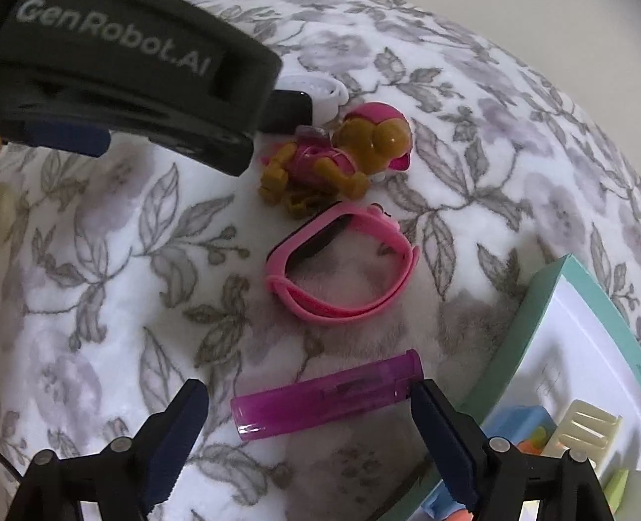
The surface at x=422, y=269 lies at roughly 13.9 cm from the camera.
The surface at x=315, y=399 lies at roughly 10.8 cm from the camera.
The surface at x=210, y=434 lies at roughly 10.9 cm from the camera.
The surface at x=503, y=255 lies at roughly 14.3 cm from the camera.
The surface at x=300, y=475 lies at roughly 10.4 cm from the camera.
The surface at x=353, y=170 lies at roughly 13.4 cm from the camera.
